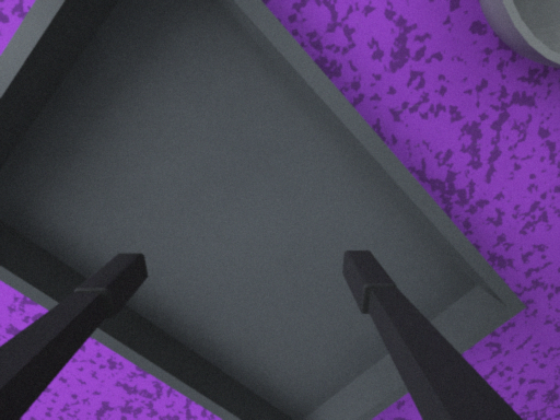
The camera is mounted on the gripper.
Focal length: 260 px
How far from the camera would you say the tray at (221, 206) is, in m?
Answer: approx. 0.146 metres
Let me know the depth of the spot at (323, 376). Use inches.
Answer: approx. 7.3 inches
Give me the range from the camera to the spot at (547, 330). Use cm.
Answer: approx. 18.5 centimetres
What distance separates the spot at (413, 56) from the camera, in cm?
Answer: approx. 13.1 centimetres
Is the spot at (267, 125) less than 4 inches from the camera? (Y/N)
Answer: N
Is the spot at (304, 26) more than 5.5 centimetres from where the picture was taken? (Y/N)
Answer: Y
